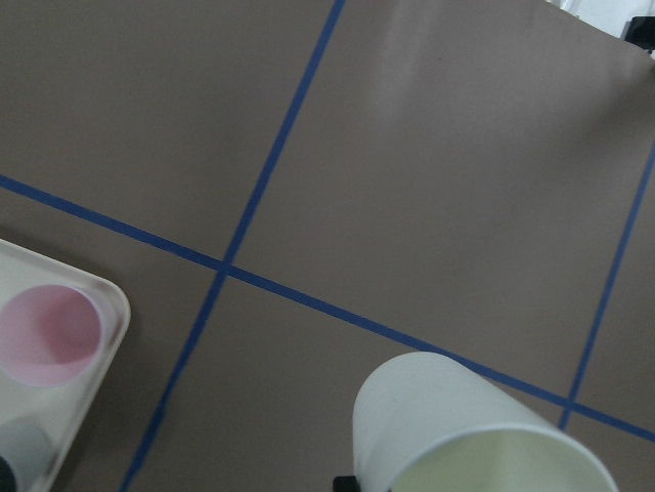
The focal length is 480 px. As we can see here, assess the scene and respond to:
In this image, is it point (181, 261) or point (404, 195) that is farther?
point (404, 195)

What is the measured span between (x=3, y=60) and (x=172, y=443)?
377 millimetres

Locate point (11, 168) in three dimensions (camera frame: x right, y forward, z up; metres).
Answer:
(-0.281, 0.421, 0.071)

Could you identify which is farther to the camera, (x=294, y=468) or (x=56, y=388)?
(x=294, y=468)

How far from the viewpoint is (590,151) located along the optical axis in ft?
1.737

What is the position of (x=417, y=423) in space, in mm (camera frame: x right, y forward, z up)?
(30, 160, -59)

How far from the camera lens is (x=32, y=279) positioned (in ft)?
1.367

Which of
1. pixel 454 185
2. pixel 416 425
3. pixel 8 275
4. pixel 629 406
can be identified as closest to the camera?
pixel 416 425

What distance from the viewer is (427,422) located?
0.516ft

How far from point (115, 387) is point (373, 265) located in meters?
0.266

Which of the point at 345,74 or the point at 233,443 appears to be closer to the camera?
the point at 233,443

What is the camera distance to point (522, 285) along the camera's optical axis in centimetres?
51.0

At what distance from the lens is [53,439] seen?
416 mm

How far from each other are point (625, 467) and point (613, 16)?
1.924ft

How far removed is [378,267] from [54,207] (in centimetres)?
30.6

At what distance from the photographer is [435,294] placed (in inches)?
19.34

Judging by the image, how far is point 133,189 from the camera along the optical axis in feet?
1.442

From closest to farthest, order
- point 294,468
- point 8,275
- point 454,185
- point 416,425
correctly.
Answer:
point 416,425
point 8,275
point 294,468
point 454,185

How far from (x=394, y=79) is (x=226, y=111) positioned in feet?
0.571

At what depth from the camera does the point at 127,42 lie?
0.443m

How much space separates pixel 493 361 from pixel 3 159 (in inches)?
20.04

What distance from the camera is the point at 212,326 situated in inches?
17.66

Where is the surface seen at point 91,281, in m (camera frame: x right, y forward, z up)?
(-0.207, 0.416, -0.028)
